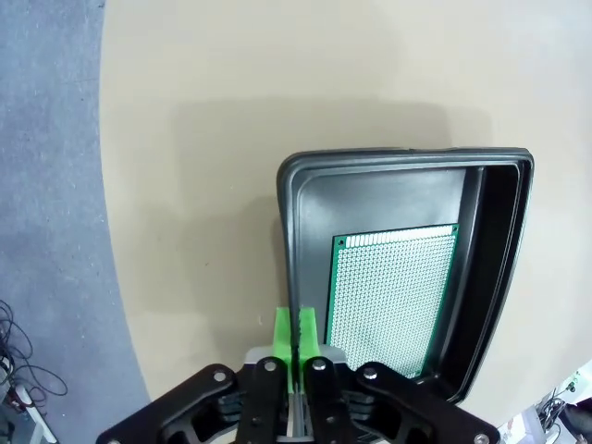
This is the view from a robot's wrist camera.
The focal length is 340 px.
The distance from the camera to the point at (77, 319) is 98.8 centimetres.
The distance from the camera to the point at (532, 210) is 20.9 centimetres.
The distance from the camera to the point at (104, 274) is 97.4 centimetres.
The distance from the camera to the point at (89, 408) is 109.8 centimetres.
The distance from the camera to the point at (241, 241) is 15.7 centimetres.
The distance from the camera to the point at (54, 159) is 82.9 centimetres.
